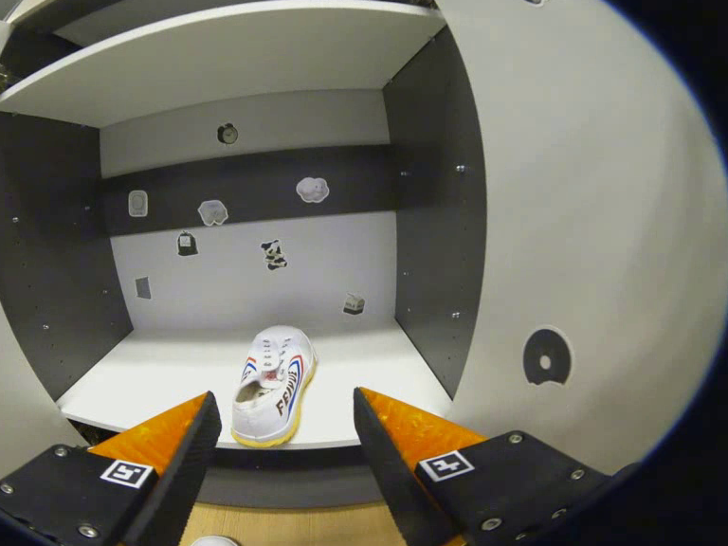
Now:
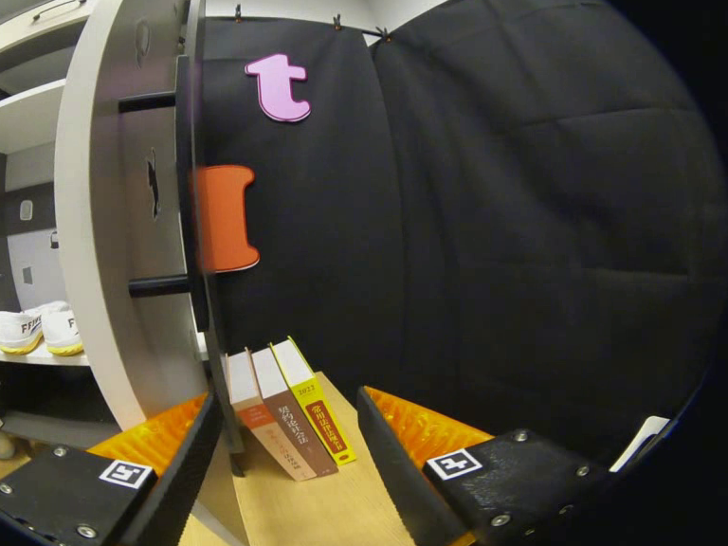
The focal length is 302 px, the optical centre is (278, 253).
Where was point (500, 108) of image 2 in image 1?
out of view
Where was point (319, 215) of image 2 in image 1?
hidden
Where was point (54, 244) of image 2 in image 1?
[183, 249]
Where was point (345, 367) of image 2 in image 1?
hidden
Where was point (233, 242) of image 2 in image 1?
hidden
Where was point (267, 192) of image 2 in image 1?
hidden
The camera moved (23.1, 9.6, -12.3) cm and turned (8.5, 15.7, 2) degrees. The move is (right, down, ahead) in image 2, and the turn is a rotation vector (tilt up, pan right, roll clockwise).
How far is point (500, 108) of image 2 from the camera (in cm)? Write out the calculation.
Same point in image 1: out of view, so can't triangulate
Estimated depth ≈ 51.3 cm
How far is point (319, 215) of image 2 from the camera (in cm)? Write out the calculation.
Same point in image 1: hidden, so can't triangulate
Estimated depth ≈ 77.2 cm
